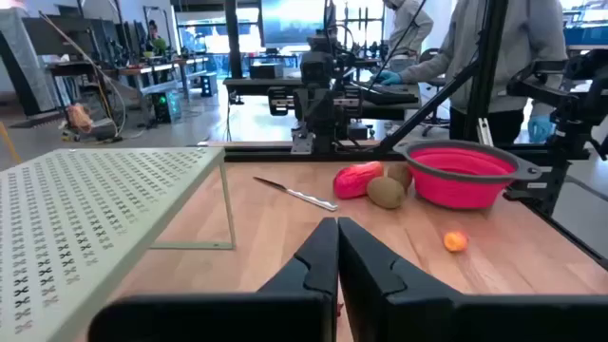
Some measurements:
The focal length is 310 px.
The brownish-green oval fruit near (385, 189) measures 6.7 cm across.
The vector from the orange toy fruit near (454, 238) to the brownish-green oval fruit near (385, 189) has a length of 14.9 cm.
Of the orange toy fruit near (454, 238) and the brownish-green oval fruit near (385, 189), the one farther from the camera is the brownish-green oval fruit.
